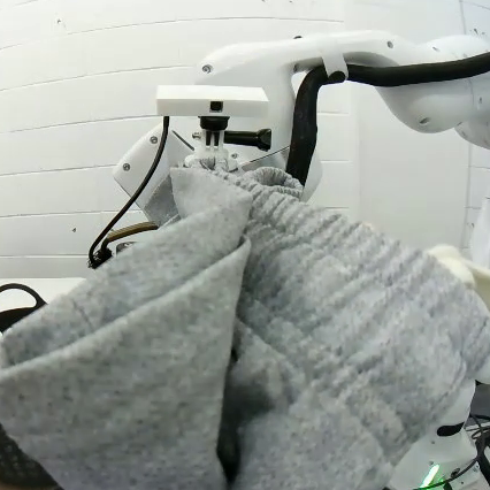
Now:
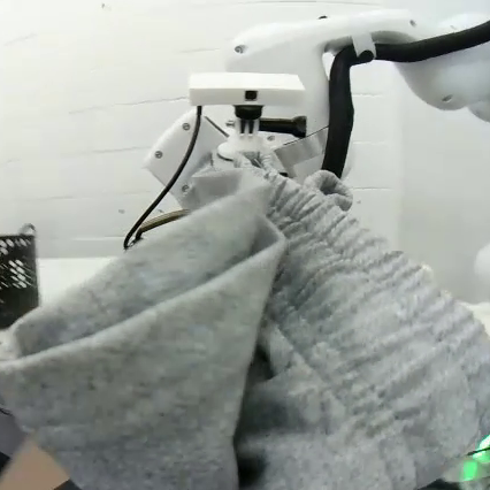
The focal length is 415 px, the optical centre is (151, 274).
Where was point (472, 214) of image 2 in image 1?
[436, 234]
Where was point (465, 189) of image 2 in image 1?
[429, 208]
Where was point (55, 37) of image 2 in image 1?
[13, 53]
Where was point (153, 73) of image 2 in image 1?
[108, 91]
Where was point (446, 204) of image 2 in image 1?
[409, 224]
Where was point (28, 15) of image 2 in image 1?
out of view
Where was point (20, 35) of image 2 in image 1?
out of view
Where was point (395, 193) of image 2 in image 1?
[354, 213]
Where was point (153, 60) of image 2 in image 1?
[109, 78]
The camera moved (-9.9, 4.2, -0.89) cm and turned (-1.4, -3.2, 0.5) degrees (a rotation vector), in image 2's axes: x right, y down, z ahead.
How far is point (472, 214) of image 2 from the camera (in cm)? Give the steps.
Match in image 1: (436, 234)
Lens distortion: too large to triangulate
Estimated depth ≈ 139.5 cm
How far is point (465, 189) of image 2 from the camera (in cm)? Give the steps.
Match in image 1: (429, 208)
Lens distortion: too large to triangulate
Estimated depth ≈ 136.6 cm
